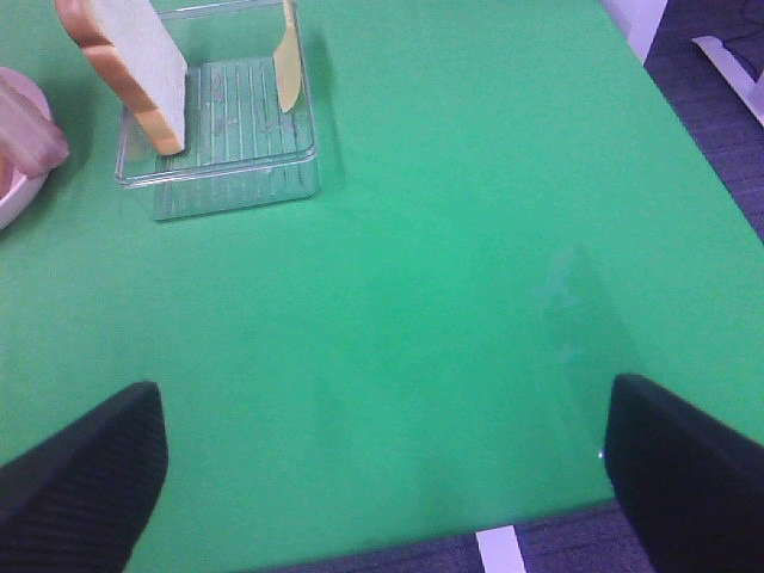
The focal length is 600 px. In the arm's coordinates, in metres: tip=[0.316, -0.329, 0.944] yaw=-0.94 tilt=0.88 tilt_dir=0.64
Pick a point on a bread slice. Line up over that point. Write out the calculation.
Bread slice: pixel (121, 35)
Spot straight below the gripper: (379, 530)
Gap right in the picture ≈ -0.164 m
Gap up in the picture ≈ 0.292 m
Picture right, in the arm's axes = (cos(yaw), sin(yaw)) = (cos(-0.94), sin(-0.94)) = (0.590, -0.808)
Picture up, in the arm's axes = (-sin(yaw), cos(yaw)) = (0.808, 0.590)
Move = gap right × picture right + gap up × picture up = -0.164 × (0.590, -0.808) + 0.292 × (0.808, 0.590) = (0.139, 0.305) m
Target = tip + move = (0.316, -0.329) + (0.139, 0.305) = (0.455, -0.024) m
Length of the move = √(0.139² + 0.305²) = 0.335 m
Already lined up (within 0.02 m)? 0.335 ≥ 0.02, so no
